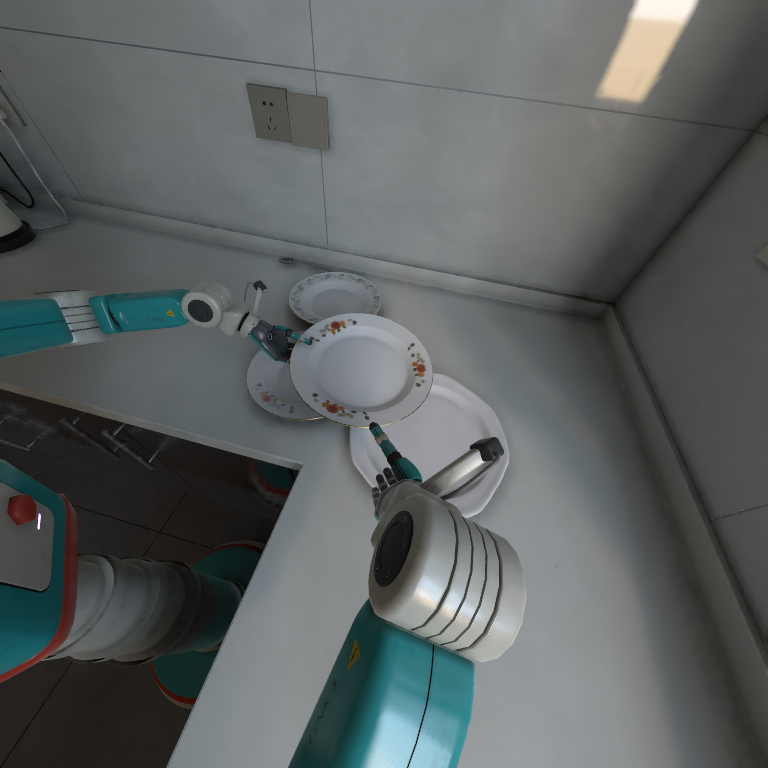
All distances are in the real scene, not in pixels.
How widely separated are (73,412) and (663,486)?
116.6 cm

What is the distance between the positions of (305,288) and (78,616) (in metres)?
0.681

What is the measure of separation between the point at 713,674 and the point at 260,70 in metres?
1.190

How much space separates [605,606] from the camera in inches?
15.14

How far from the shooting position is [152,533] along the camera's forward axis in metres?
1.092

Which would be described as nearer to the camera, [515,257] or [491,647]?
[491,647]

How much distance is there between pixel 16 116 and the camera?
0.761 m

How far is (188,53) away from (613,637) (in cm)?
122.0

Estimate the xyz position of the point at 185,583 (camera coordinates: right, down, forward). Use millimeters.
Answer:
(-393, 395, 579)

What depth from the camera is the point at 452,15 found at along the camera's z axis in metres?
0.479

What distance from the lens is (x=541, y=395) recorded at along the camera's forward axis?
606mm

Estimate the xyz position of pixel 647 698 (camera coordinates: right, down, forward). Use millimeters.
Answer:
(300, 357, 333)

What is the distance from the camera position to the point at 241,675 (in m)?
0.320

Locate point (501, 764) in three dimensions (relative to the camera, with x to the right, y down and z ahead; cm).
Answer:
(11.8, 38.3, 29.5)

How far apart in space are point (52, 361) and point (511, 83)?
39.30 inches

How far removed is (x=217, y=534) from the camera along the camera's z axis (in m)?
1.105

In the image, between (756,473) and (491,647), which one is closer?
(491,647)

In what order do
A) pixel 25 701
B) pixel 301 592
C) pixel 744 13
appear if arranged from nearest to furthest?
1. pixel 301 592
2. pixel 744 13
3. pixel 25 701

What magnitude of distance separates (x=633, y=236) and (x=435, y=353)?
502mm

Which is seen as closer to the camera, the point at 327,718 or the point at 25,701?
the point at 327,718

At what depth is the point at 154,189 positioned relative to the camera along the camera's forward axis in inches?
32.64

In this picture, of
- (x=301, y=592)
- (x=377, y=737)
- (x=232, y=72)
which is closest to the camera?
(x=377, y=737)

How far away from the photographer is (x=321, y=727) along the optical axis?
128 mm
